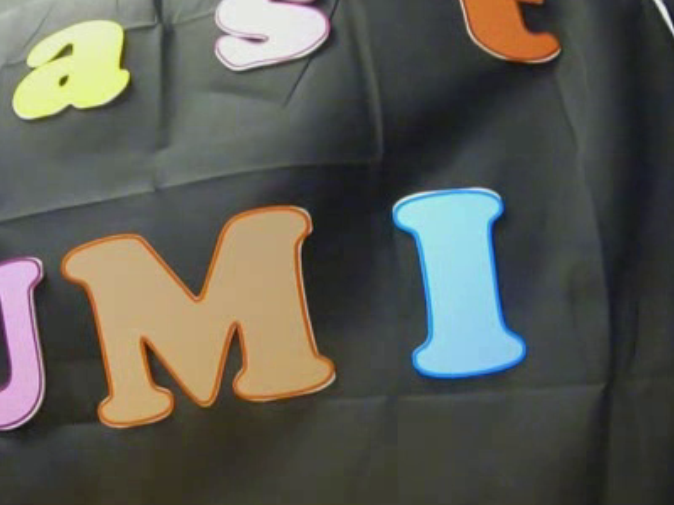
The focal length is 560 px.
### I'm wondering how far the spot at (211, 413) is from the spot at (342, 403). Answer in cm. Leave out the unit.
17.4

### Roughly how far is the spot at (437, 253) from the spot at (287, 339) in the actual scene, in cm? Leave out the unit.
22.8

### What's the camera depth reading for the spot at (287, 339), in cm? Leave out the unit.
69.4

